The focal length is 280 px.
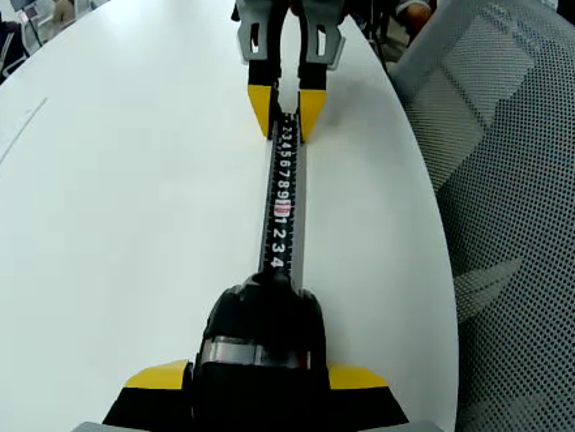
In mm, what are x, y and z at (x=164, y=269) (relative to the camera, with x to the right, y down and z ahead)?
(-87, 38, 180)

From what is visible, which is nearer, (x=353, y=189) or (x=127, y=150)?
(x=353, y=189)

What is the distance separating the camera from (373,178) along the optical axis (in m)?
0.21

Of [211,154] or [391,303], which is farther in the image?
[211,154]

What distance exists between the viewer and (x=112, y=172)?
0.23 meters

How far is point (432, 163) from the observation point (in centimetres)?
25.6

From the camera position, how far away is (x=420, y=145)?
0.897ft

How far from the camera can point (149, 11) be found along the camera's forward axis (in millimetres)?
639

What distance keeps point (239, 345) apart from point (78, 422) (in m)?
0.18

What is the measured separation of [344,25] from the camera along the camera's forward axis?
401mm

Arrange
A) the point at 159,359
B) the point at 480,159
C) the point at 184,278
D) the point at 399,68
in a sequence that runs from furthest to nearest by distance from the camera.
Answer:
the point at 399,68 > the point at 480,159 > the point at 184,278 > the point at 159,359

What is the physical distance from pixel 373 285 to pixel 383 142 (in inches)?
5.26

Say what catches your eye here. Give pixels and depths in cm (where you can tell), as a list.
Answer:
- black tape measure [260, 375]: 7.4 cm
- grey mesh chair [545, 199]

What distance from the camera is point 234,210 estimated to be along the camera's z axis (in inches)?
7.99

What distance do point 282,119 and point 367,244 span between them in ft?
0.45

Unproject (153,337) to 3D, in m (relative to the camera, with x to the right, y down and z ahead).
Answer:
(-0.088, 0.080, 0.154)

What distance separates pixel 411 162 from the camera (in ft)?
0.73

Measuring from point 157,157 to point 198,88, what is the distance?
11.8cm
